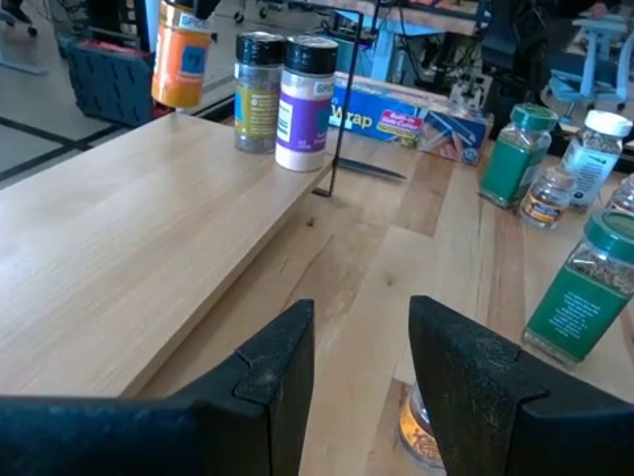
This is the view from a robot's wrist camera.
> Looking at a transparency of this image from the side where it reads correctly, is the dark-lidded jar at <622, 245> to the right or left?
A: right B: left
A
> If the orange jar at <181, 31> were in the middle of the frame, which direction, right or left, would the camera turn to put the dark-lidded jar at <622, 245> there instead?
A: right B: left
A
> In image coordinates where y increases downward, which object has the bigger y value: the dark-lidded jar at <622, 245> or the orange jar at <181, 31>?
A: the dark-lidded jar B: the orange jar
A
